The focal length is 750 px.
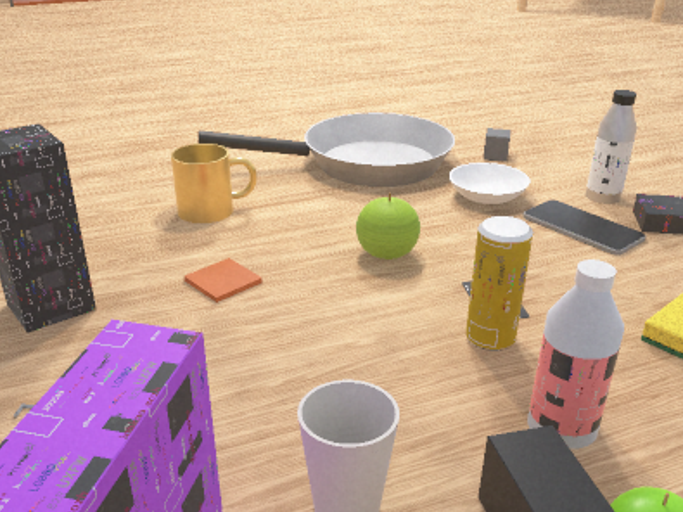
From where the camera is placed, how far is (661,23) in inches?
85.66

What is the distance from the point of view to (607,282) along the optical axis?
1.943 ft

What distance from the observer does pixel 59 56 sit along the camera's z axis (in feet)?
5.95

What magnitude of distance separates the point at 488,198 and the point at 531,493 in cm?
60.8

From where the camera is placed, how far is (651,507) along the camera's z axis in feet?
1.69

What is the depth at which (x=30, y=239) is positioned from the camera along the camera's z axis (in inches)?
30.16

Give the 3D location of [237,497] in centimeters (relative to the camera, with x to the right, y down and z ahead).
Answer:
(-8.5, 19.8, 60.1)

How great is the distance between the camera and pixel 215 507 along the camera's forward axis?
494 millimetres

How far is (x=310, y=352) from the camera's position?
0.78m

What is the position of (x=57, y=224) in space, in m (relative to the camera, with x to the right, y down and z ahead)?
(-0.293, -0.032, 0.778)

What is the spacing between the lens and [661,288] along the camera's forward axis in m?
0.90

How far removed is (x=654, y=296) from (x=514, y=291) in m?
0.24
